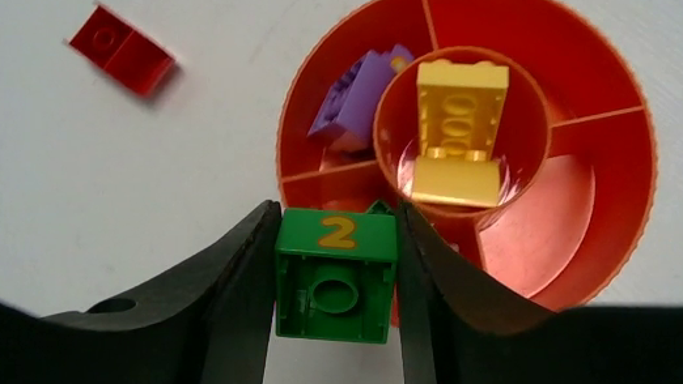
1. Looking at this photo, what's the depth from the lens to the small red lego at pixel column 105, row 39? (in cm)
Approximately 30.3 centimetres
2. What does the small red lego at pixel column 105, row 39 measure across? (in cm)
Approximately 3.0 centimetres
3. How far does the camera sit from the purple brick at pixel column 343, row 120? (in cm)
Approximately 19.2 centimetres
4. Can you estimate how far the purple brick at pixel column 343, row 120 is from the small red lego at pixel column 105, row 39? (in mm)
Approximately 192 millimetres
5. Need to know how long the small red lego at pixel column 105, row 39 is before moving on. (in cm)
Approximately 5.5 centimetres
